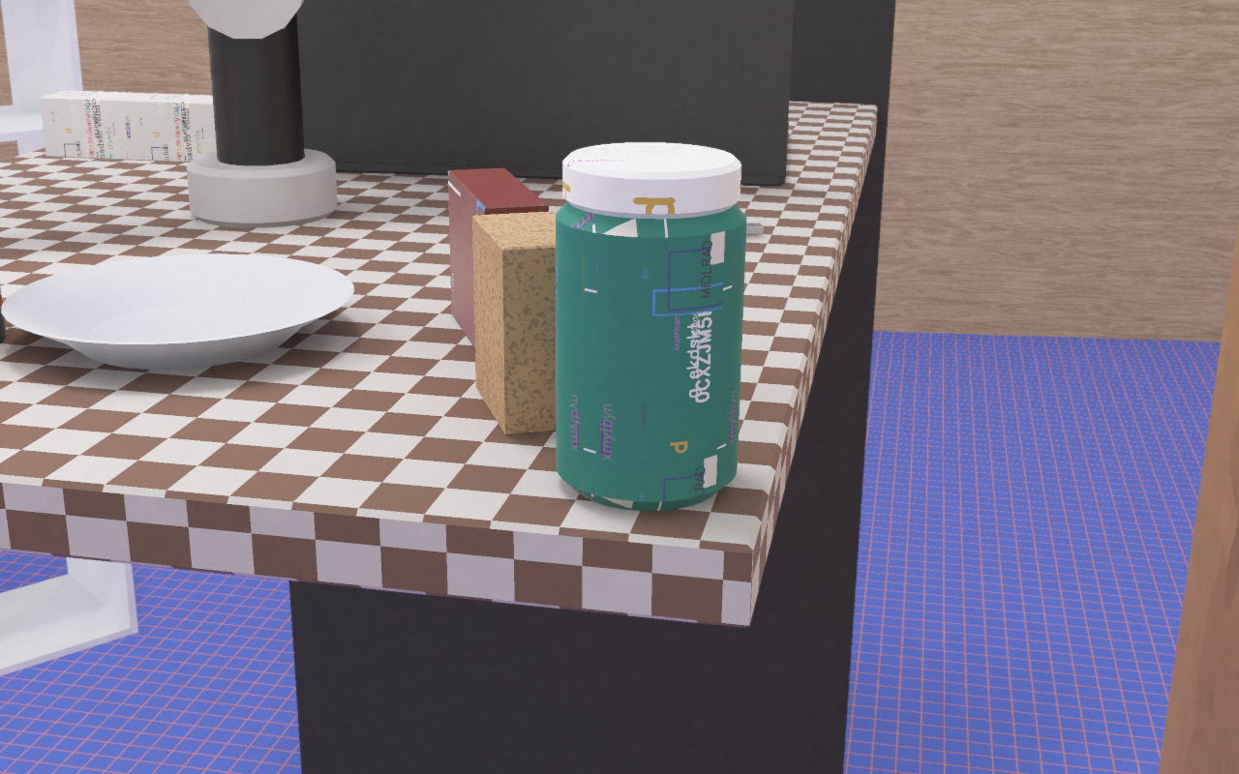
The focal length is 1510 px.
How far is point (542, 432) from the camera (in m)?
0.584
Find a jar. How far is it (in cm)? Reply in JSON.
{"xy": [649, 323], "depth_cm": 48.6}
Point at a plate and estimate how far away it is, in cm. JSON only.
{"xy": [178, 308], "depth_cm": 73.0}
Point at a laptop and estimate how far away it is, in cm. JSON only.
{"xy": [542, 81], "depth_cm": 102.8}
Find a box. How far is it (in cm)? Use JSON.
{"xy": [128, 126], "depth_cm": 111.0}
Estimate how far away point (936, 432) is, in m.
3.255
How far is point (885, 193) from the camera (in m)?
3.860
